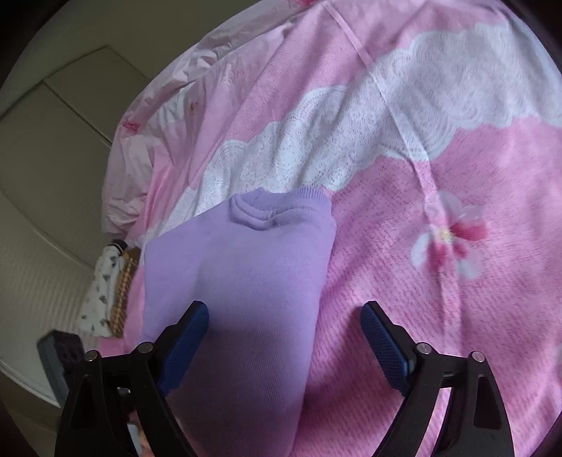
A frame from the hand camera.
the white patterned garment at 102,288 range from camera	36.7 cm.
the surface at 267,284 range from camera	12.4 cm.
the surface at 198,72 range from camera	38.1 cm.
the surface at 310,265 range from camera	12.9 cm.
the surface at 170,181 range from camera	45.6 cm.
